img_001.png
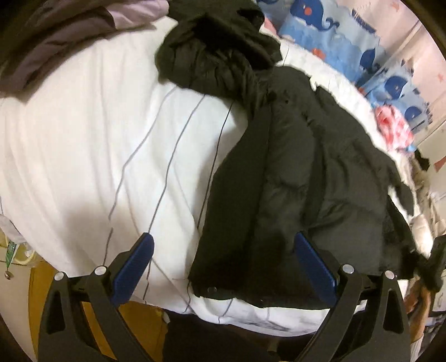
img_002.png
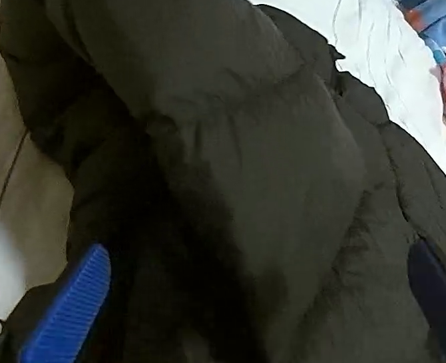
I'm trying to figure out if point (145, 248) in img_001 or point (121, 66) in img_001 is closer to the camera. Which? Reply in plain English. That's point (145, 248) in img_001.
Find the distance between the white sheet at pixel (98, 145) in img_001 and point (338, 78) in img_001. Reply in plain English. About 121.2 centimetres apart.
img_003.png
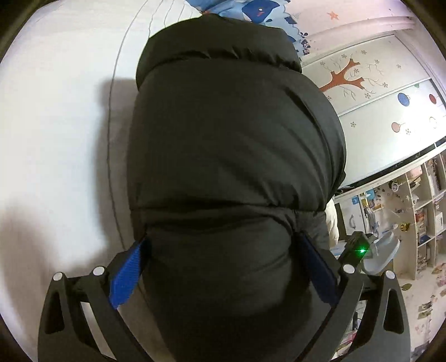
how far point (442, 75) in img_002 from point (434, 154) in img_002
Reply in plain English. My estimate is 41.0 centimetres.
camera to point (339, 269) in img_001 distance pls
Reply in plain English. Roughly 6.4 centimetres from the viewpoint.
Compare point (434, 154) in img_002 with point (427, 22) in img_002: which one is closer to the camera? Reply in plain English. Pretty sure it's point (434, 154) in img_002.
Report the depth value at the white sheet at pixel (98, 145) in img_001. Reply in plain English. About 17.9 centimetres.
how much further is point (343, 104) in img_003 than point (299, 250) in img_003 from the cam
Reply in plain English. Roughly 115.8 centimetres farther from the camera.
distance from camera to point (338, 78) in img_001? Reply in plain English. Estimated at 73.5 centimetres.
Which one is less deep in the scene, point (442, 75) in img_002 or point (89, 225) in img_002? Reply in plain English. Looks like point (89, 225) in img_002.
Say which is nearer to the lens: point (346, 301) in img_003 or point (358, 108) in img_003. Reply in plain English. Should be point (346, 301) in img_003.
